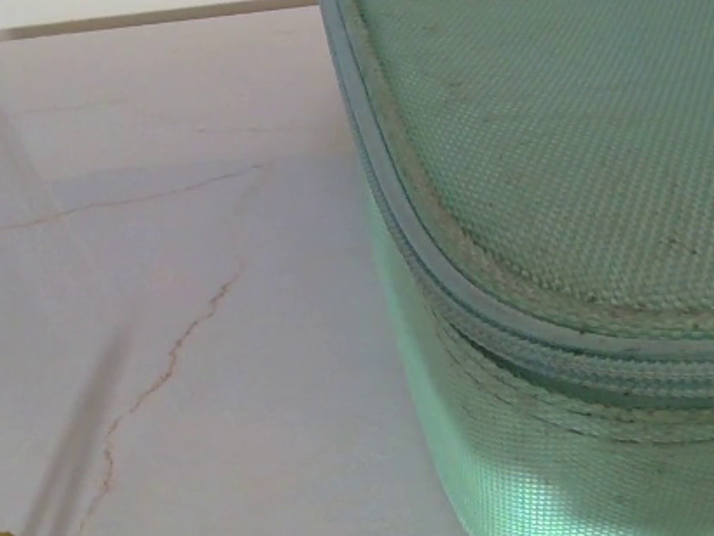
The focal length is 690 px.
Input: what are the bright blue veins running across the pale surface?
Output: the veins on the pale surface are brownish, not bright blue.
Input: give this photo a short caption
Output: zippered fabric case on veined surface
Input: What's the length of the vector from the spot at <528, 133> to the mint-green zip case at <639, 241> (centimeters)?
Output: 3 cm
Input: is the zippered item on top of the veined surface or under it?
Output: on
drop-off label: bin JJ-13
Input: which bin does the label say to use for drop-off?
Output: the label says bin JJ-13.
